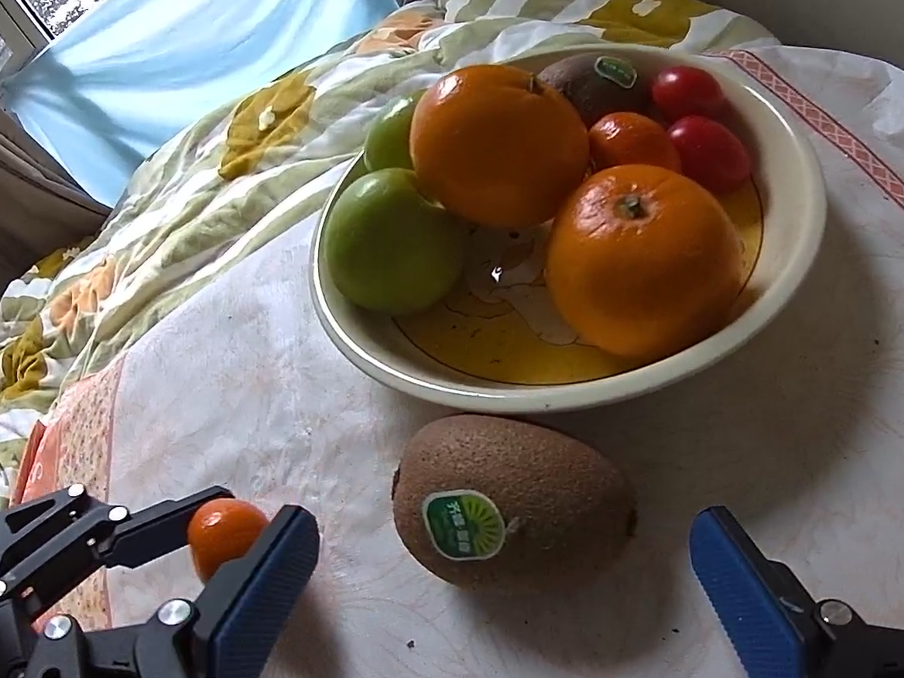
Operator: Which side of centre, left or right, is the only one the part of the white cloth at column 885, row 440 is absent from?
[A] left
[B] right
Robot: [A] left
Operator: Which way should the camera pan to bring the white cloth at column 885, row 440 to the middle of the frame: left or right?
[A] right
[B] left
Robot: [A] right
